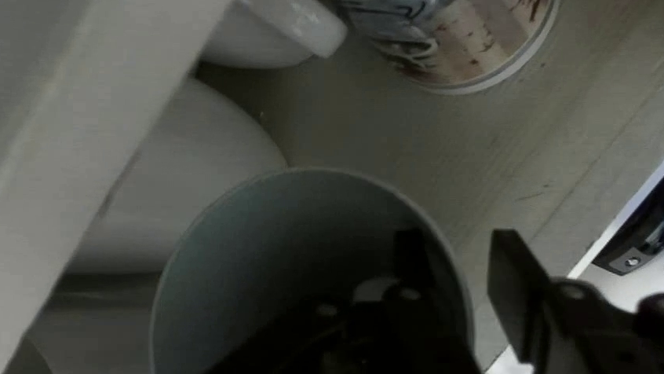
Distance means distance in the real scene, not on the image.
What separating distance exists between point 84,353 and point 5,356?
0.099 m

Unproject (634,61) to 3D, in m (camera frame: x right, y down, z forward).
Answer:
(0.126, -0.052, 0.235)

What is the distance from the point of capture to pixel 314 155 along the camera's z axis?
0.309 meters

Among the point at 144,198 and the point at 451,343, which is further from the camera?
the point at 144,198

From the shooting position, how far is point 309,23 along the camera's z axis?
21.6cm

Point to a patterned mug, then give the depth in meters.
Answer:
[451,12], 0.206 meters

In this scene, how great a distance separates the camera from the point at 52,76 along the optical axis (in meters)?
0.074

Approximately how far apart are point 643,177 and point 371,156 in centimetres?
12.4

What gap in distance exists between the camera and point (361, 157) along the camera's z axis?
0.966 ft

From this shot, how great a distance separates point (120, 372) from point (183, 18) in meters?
0.152

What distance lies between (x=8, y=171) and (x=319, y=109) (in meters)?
0.240

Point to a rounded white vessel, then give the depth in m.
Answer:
(176, 185), 0.233 m

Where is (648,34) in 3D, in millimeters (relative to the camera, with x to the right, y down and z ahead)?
(131, -63, 234)

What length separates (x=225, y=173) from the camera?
0.846 ft

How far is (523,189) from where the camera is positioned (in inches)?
9.87

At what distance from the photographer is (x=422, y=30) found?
0.700 feet

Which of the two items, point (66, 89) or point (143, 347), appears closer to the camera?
point (66, 89)

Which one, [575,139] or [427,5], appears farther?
[575,139]

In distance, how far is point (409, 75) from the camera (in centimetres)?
26.2
